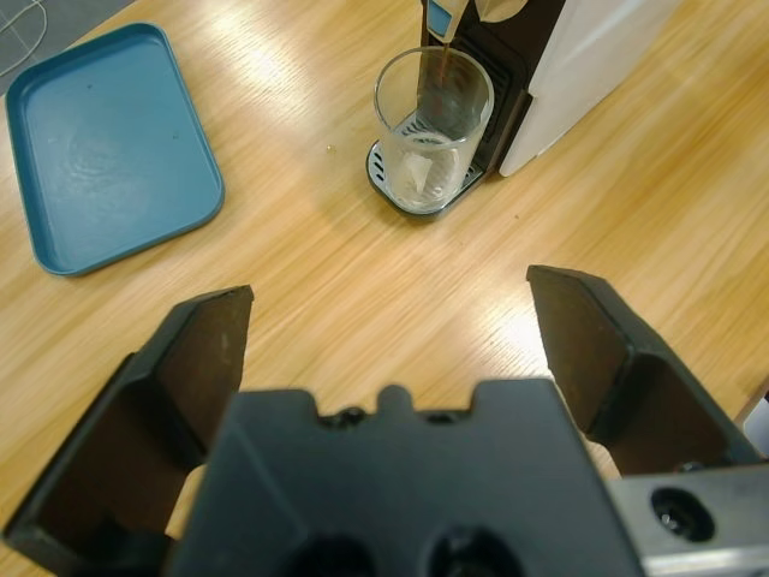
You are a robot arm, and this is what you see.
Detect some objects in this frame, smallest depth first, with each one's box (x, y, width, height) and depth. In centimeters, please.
coffee machine: [368, 0, 312, 201], 19.2 cm
clear glass cup: [375, 47, 119, 166], 27.5 cm
blue tray: [6, 24, 217, 251], 32.6 cm

